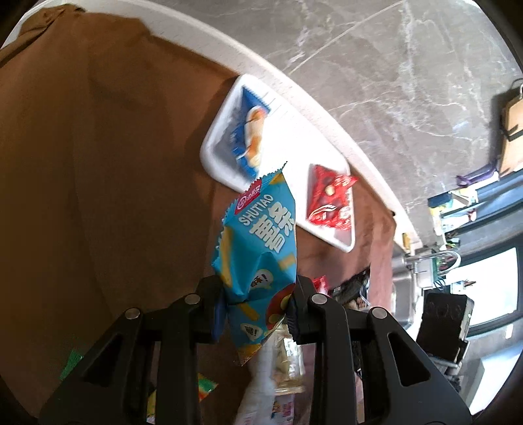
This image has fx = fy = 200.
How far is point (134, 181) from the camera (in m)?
0.152
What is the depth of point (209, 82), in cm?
23.3
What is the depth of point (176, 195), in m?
0.175
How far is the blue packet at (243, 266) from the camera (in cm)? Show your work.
Real size ≈ 3.5 cm
Edges: (213, 268), (296, 265)
Apparent size = √((296 - 213)² + (268 - 265)²) = 83 px
Distance from the camera = focal length × real size / apparent size = 200 × 3.5 / 83 = 8.4 cm
